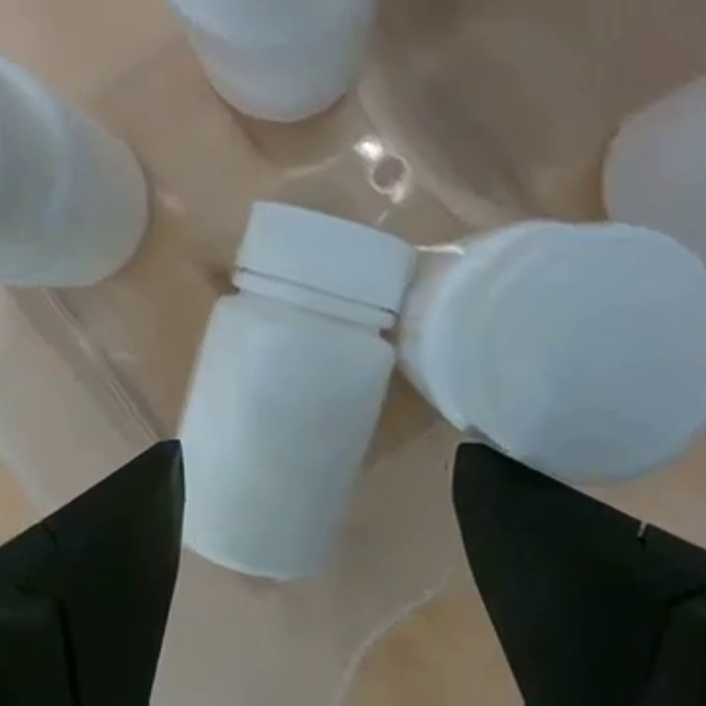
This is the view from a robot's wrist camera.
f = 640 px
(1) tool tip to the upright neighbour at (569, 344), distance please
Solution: 4.6 cm.
